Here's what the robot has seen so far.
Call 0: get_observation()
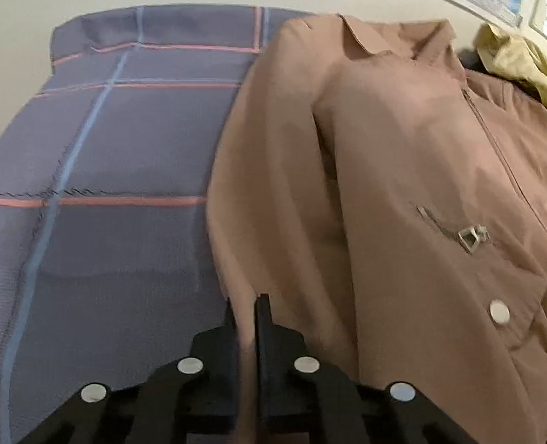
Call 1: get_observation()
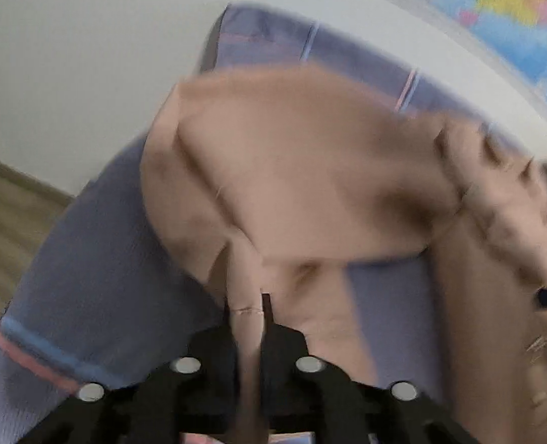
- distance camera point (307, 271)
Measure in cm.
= 17.0
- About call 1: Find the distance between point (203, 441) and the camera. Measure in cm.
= 10.2
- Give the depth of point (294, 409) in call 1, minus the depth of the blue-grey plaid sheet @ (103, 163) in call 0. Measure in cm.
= -9.8
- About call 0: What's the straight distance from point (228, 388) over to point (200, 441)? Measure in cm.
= 4.6
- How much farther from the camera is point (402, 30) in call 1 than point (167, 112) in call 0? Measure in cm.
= 15.5
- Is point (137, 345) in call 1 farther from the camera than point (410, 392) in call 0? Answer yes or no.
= yes
